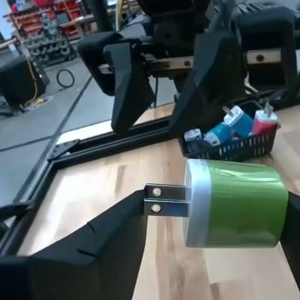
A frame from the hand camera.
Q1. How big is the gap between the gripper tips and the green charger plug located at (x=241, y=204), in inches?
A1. Approximately 0.9 in.

